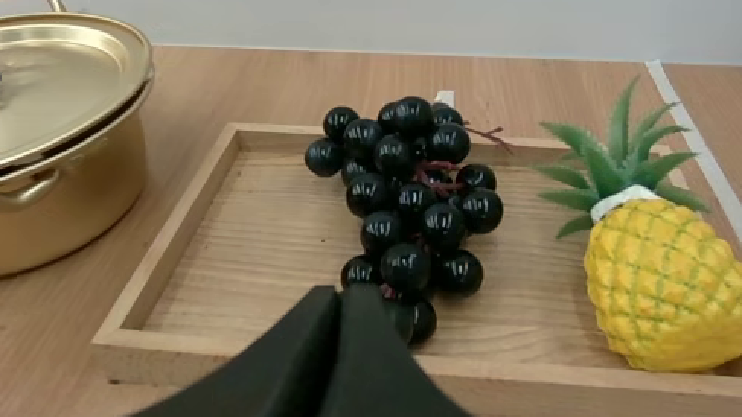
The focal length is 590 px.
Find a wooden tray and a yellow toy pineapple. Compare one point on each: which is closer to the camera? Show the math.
Wooden tray: pixel (259, 229), depth ≈ 30.3 cm
Yellow toy pineapple: pixel (672, 296), depth ≈ 20.4 cm
Comparison: 20.4 < 30.3
Closer: yellow toy pineapple
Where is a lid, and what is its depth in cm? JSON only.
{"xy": [52, 72], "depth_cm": 30.3}
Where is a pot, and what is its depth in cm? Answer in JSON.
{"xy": [32, 148], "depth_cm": 24.7}
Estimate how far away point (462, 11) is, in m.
0.461
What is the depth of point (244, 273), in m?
0.278
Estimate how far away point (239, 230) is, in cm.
30.2
